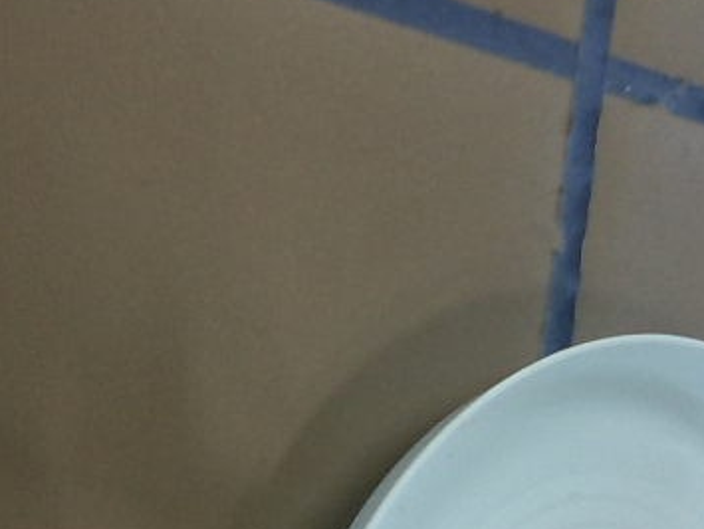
**Question:** Is the surface at <292, 92> nearer to the camera than the surface at <627, 187>, or the other way round? Tell me briefly.
**Answer:** Should be the surface at <292, 92>.

**Question:** Need depth of the surface at <582, 86> from the camera. Give it in inches. A rough figure will do. Tell me briefly.
**Answer:** Approximately 9 inches.

**Question:** Compute the depth of the surface at <274, 379> in camera coordinates. Give it in inches. A rough figure will do. Tell me briefly.
**Answer:** The depth is 8 inches.

**Question:** Which of the surface at <582, 82> or the surface at <352, 526> is the shorter distance from the camera? Tell me briefly.
**Answer:** The surface at <352, 526>, I think.

